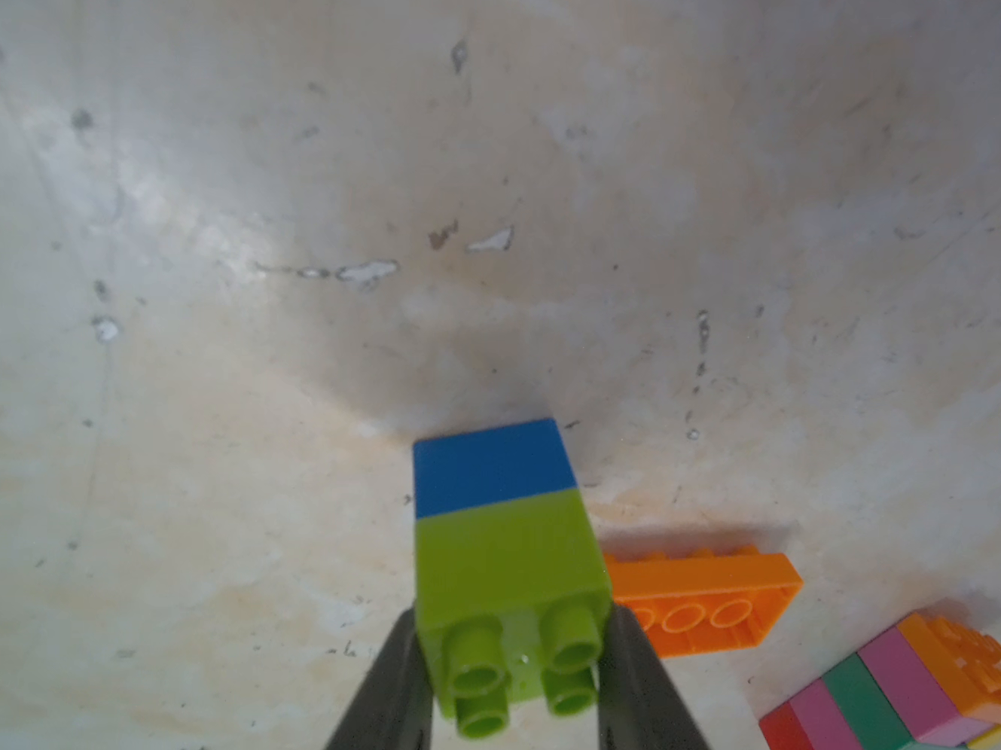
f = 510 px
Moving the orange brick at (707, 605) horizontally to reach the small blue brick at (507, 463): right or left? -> left
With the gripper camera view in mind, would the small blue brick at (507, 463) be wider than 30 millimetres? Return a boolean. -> false
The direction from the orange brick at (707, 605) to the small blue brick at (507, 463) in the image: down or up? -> up
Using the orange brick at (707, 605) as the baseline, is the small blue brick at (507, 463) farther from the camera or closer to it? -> closer
